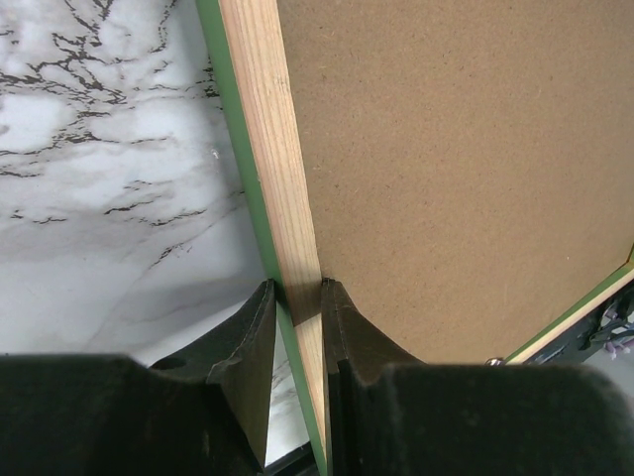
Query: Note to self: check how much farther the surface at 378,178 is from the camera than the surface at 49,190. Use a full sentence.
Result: The difference in camera distance, the surface at 378,178 minus the surface at 49,190, is 0.045 metres.
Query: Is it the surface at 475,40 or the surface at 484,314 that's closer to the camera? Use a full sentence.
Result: Of the surface at 475,40 and the surface at 484,314, the shallower in depth is the surface at 475,40.
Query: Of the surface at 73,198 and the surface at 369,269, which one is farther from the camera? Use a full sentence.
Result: Of the pair the surface at 369,269 and the surface at 73,198, the one farther out is the surface at 369,269.
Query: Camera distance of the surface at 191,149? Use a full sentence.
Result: From where the picture was taken, the surface at 191,149 is about 0.119 metres away.
